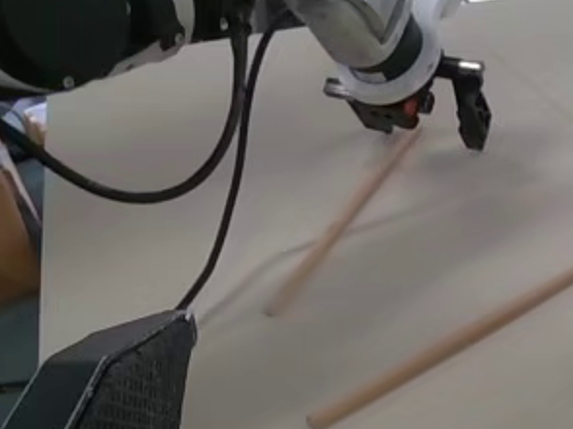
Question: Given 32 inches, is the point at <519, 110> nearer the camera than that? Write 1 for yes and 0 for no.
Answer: 1

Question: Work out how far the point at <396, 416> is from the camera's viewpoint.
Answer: Estimated at 13.5 inches.

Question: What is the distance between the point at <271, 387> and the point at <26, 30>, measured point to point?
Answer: roughly 7.4 inches

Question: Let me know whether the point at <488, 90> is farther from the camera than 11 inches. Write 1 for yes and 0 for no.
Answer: 1

